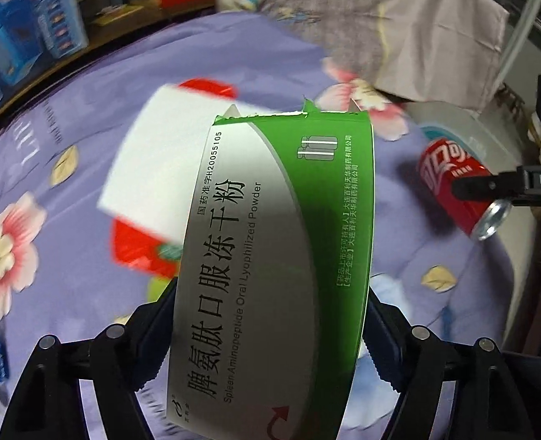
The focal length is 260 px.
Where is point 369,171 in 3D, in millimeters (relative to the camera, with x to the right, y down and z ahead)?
(33, -16, 80)

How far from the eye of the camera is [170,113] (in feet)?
0.656

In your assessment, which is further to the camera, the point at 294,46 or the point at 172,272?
the point at 294,46

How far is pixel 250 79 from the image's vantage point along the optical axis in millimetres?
315

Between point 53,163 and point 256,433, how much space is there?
0.314m

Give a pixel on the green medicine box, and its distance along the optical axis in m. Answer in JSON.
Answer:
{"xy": [274, 258], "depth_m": 0.082}

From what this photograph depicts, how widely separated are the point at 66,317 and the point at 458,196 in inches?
13.95

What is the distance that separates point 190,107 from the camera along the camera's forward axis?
20.3 centimetres

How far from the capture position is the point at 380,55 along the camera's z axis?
0.500 m

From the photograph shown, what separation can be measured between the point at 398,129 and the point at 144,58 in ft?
1.291

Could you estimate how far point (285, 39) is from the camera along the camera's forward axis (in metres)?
0.343

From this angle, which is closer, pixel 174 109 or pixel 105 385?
pixel 105 385

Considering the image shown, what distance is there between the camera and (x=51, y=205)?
0.686 ft

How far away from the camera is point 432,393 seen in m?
0.043

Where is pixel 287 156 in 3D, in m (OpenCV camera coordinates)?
(0.006, -0.022, 0.088)

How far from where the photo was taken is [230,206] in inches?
3.52

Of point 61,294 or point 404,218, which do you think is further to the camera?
point 404,218
